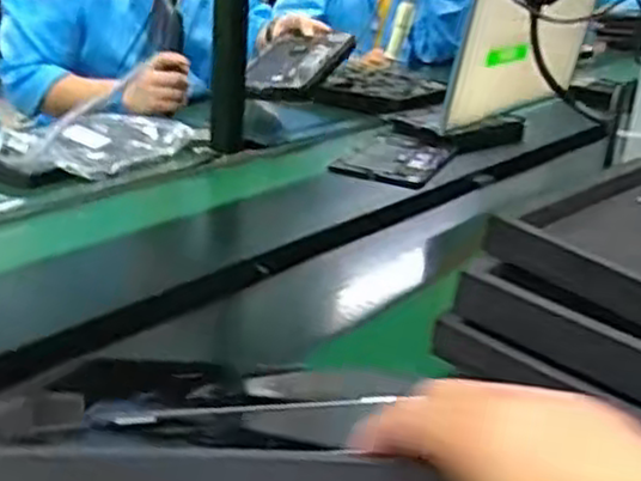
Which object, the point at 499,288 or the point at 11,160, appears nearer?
the point at 499,288

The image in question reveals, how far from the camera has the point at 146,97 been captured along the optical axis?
1.49 metres

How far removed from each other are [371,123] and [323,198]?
30.0 cm

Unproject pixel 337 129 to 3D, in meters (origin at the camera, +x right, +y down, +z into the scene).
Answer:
(0.033, -0.209, 1.636)

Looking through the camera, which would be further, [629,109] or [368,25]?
[368,25]

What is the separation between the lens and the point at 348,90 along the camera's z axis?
1.86 meters

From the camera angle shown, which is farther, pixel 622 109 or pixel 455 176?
pixel 455 176

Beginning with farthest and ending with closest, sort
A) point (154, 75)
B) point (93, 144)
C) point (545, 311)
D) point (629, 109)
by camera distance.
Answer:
point (154, 75)
point (93, 144)
point (629, 109)
point (545, 311)

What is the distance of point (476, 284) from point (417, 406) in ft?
1.20

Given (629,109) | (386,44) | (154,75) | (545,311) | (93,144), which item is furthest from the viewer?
(386,44)

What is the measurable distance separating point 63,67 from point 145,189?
0.39 meters

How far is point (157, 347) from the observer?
1332 millimetres

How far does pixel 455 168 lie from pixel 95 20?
2.279 feet

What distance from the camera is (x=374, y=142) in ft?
5.09

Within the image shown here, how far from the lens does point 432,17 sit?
7.091ft

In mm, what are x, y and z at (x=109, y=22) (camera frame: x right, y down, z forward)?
(-376, -389, 1563)

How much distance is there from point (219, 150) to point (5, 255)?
0.43 m

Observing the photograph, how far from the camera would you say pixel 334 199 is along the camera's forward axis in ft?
4.57

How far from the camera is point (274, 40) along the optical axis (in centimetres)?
165.2

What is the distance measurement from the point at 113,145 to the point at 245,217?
0.24 meters

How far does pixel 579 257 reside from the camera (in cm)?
72.3

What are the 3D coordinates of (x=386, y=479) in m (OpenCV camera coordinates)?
(0.029, 0.105, 0.381)

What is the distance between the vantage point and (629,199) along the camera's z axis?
85.6cm
